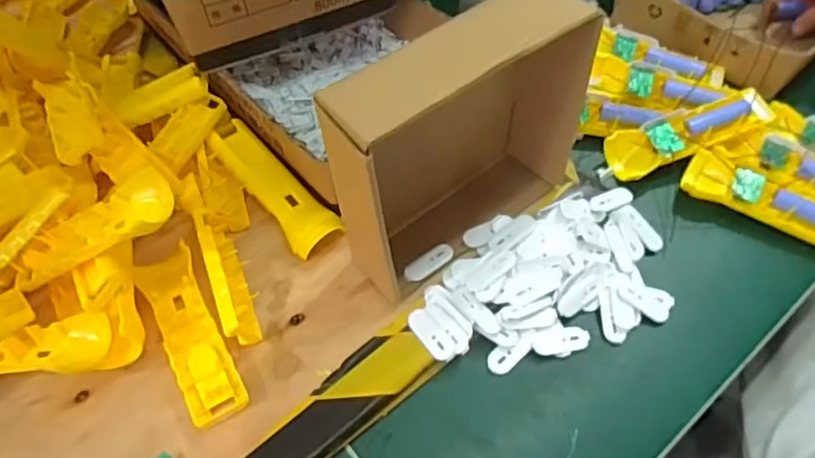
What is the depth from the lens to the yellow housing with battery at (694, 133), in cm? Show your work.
Edge pixels: (606, 163), (770, 107)
Real size parallel to the image plane ≈ 17.0 cm
Size in pixels = √((770 - 606)² + (163 - 107)²) = 173 px
Focal length ≈ 580 px
Distance = focal length · real size / size in pixels = 580 · 17.0 / 173 = 57.0 cm
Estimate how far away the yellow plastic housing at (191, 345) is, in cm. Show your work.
Edge pixels: (160, 262), (224, 417)
Real size parallel to the image plane ≈ 13.8 cm
Size in pixels = √((224 - 160)² + (417 - 262)²) = 168 px
Distance = focal length · real size / size in pixels = 580 · 13.8 / 168 = 47.6 cm
